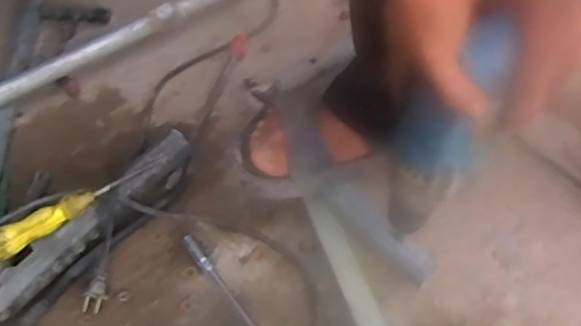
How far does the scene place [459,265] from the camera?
0.675m

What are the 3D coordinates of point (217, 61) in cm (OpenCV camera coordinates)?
(-10.1, -14.2, 86.8)

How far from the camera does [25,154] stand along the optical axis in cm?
76.8

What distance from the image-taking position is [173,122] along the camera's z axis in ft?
2.597

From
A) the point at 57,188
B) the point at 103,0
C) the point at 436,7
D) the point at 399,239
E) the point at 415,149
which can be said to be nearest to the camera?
the point at 436,7

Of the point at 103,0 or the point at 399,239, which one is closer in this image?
the point at 399,239

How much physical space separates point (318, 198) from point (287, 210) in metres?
0.067

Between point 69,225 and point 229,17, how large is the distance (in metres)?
0.425

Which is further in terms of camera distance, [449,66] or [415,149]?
[415,149]

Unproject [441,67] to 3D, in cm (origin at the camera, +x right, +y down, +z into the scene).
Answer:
(9.9, -6.3, 40.6)

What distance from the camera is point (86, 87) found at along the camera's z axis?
0.837 m

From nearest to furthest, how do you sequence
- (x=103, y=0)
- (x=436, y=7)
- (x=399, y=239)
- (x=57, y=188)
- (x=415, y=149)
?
(x=436, y=7)
(x=415, y=149)
(x=399, y=239)
(x=57, y=188)
(x=103, y=0)

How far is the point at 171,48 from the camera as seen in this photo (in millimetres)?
906

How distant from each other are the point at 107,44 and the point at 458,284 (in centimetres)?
53.7

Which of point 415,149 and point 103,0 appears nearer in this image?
point 415,149

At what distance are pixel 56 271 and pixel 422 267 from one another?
367mm

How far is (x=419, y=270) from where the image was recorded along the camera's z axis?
0.622 m

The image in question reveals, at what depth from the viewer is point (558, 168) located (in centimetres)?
75.3

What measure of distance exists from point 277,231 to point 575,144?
39.3cm

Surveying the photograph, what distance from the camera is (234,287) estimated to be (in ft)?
2.177

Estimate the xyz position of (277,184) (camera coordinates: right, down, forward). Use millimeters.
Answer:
(-13, 21, 632)

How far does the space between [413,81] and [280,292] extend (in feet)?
0.960

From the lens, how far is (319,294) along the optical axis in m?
0.640
